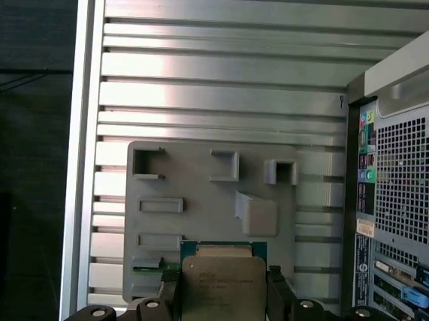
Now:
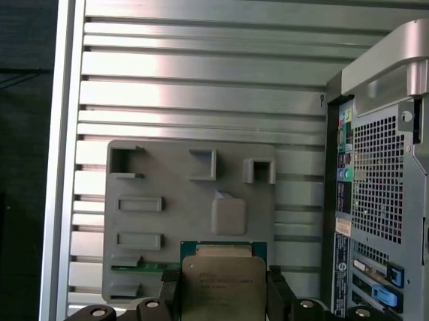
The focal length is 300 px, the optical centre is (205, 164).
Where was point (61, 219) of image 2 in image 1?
[81, 220]
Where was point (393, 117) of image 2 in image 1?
[422, 118]
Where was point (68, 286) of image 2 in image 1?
[88, 287]
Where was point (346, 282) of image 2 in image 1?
[367, 283]
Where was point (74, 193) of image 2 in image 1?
[94, 194]
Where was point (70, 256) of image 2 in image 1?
[91, 257]
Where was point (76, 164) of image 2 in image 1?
[95, 165]
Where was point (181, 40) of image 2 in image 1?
[202, 41]
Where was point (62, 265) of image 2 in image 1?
[82, 266]
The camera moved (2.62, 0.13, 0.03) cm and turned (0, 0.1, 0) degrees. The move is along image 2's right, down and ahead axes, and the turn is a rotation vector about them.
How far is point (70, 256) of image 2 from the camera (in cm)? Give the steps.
In image 1: (91, 257)
Lens distortion: small
With the camera's turn undone = (91, 257) rotated by (0, -0.1, 0) degrees = (90, 257)
Parallax in x = 90 − 70 = 20 px
Pixels from centre = 90 − 205 = -115 px
Depth = (focal length × move right − pixels from centre × move ahead) ÷ parallax = (300 × 2.62 − (-115) × 0.03) ÷ 20 = (786 − (-3.45)) ÷ 20 = 789.45 ÷ 20 = 39.5 cm
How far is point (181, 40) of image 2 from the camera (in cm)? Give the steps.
In image 1: (202, 41)
Lens distortion: small
With the camera's turn undone = (202, 41) rotated by (0, -0.1, 0) degrees = (201, 41)
Parallax in x = 201 − 181 = 20 px
Pixels from centre = 201 − 205 = -4 px
Depth = (focal length × move right − pixels from centre × move ahead) ÷ parallax = (300 × 2.62 − (-4) × 0.03) ÷ 20 = (786 − (-0.12)) ÷ 20 = 786.12 ÷ 20 = 39.3 cm
